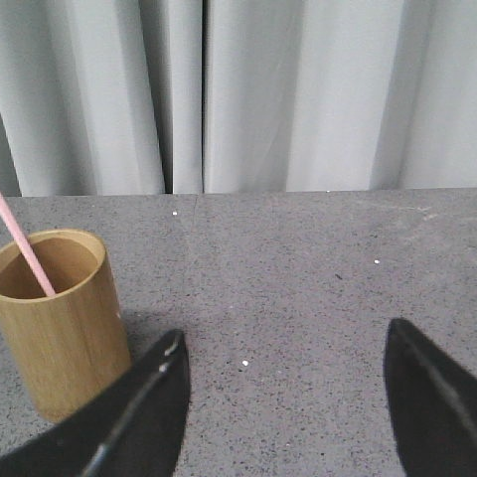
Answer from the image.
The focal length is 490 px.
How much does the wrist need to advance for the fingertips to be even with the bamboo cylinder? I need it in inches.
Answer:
~7.1 in
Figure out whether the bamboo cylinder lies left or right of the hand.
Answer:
Left
